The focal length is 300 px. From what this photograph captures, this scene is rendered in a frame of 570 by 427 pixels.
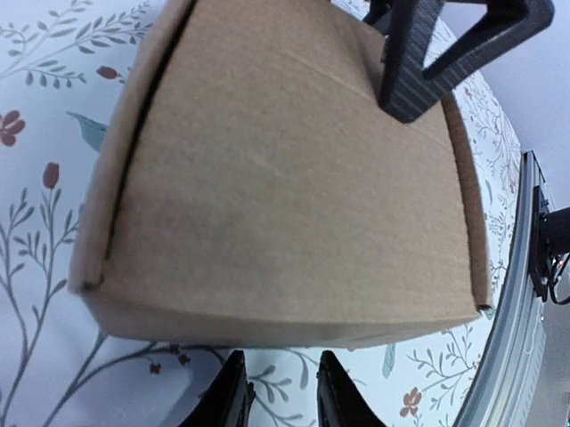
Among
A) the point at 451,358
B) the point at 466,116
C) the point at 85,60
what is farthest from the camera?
the point at 466,116

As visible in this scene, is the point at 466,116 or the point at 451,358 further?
the point at 466,116

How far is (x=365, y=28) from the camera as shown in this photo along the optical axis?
3.78 inches

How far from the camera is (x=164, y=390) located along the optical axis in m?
0.08

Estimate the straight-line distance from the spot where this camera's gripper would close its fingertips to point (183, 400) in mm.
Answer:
37

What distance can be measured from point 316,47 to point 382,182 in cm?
4.2

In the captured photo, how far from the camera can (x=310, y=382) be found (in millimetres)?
110

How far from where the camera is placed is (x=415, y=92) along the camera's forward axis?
80mm

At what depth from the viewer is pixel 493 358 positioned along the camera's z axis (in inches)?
7.83

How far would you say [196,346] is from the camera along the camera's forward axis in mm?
94

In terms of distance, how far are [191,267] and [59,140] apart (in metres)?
0.09

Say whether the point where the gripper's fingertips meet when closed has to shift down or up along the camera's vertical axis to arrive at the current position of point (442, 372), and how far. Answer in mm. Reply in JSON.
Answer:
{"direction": "down", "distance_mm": 49}

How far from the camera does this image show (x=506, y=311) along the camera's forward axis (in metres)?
0.23

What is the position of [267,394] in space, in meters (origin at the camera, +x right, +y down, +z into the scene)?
(-0.006, 0.070, 0.100)

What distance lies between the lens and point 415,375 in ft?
0.46

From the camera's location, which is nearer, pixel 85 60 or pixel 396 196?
pixel 396 196

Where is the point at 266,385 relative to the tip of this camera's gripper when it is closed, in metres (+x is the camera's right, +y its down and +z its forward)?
(-0.006, 0.014, 0.009)

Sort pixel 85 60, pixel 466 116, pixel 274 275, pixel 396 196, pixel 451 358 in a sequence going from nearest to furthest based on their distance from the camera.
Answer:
1. pixel 274 275
2. pixel 396 196
3. pixel 85 60
4. pixel 451 358
5. pixel 466 116

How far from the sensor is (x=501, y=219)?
25.3 centimetres

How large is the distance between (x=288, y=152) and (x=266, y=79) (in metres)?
0.02

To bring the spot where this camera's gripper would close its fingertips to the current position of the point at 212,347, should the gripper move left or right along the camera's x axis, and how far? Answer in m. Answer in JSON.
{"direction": "left", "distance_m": 0.025}

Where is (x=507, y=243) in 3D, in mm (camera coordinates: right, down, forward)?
(227, 35, 248)

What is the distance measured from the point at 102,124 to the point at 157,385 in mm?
95

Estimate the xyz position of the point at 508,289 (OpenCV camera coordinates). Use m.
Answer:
(0.225, 0.081, 0.237)

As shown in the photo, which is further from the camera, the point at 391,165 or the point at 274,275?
the point at 391,165

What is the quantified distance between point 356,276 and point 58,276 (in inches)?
3.52

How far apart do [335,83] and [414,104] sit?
28mm
